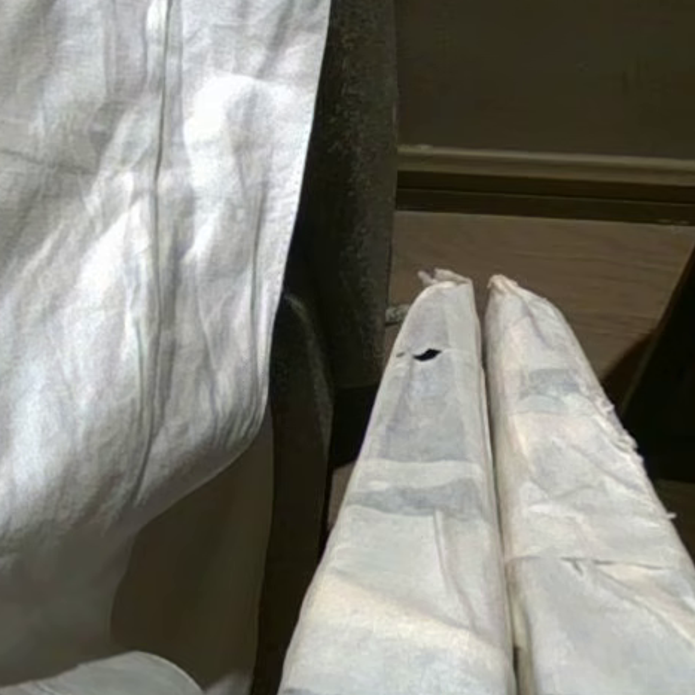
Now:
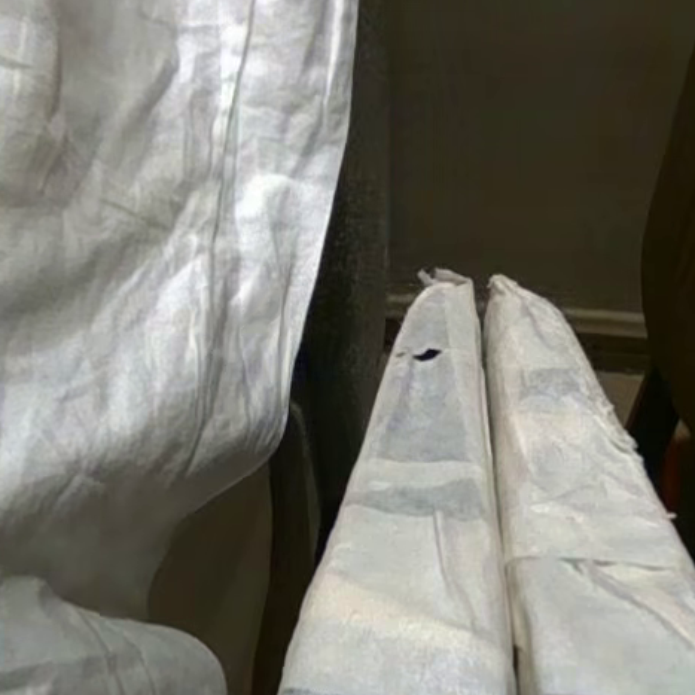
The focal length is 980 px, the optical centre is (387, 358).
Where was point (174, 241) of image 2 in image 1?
[101, 188]
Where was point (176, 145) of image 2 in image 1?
[93, 50]
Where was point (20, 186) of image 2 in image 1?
out of view
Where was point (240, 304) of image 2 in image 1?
[197, 259]
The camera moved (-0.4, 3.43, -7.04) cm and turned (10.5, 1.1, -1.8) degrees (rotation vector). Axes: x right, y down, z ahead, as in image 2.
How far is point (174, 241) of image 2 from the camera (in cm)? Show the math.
In image 1: (101, 188)
Lens distortion: small
Without the rotation = (101, 188) rotated by (-10.5, -1.1, 1.8) degrees = (88, 360)
Disparity in y = 360 - 241 = 119 px
Pixels from centre = 360 - 358 = 2 px
Depth = (focal length × move down - pixels from centre × move ahead) / disparity = (980 × 3.43 - 2 × (-7.04)) / 119 = (3361.4 - (-14.08)) / 119 = 3375.48 / 119 = 28.4 cm
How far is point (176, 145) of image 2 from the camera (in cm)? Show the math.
In image 1: (93, 50)
Lens distortion: small
Without the rotation = (93, 50) rotated by (-10.5, -1.1, 1.8) degrees = (91, 228)
Disparity in x = 91 - 176 = -85 px
Pixels from centre = 91 - 387 = -296 px
Depth = (focal length × move right - pixels from centre × move ahead) / disparity = (980 × (-0.4) - (-296) × (-7.04)) / (-85) = (-392 - 2083.84) / (-85) = -2475.84 / (-85) = 29.1 cm
